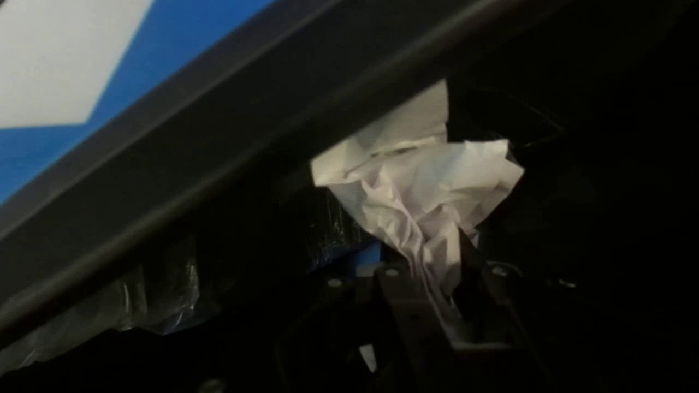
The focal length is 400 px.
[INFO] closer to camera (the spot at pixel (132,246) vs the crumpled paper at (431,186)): spot at pixel (132,246)
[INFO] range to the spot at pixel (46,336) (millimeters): 216
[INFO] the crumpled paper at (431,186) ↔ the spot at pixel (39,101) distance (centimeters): 11
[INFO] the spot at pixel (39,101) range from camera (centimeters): 10
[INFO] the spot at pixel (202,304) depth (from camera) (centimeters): 32
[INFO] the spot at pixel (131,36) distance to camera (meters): 0.09
